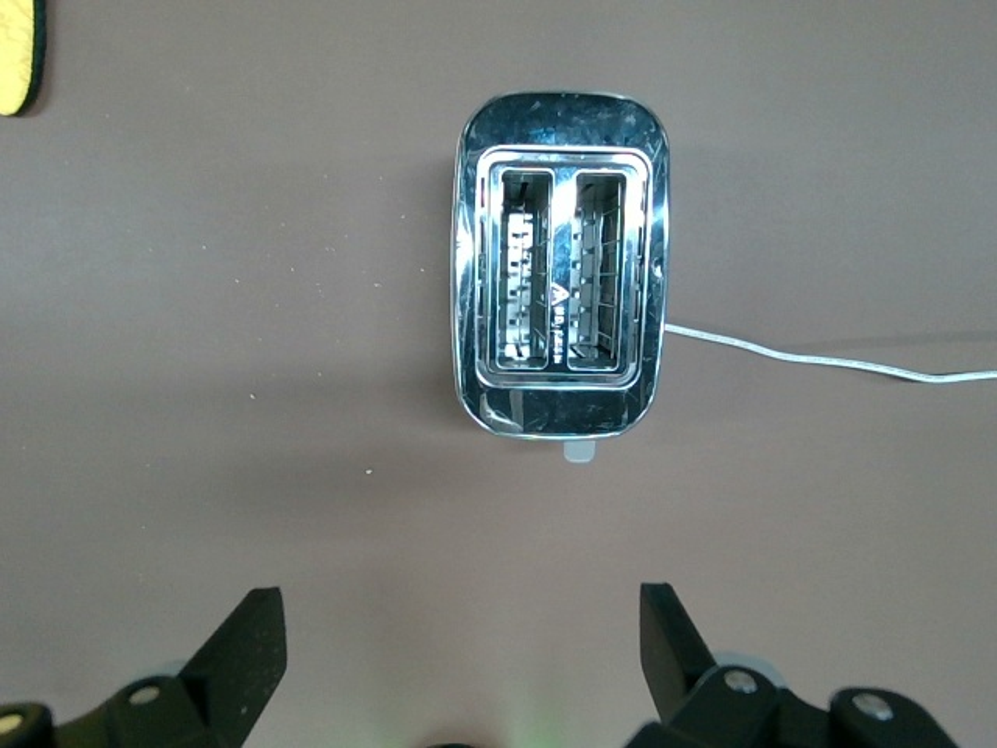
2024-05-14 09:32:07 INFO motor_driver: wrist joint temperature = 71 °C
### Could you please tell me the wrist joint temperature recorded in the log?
71 °C

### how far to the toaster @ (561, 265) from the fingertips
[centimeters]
roughly 30.5 centimetres

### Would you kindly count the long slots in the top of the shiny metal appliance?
There are two long slots in its top.

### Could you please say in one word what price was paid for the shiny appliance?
Unknown

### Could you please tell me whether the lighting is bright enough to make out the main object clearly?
Yes, the lighting is bright enough to see the main object clearly.

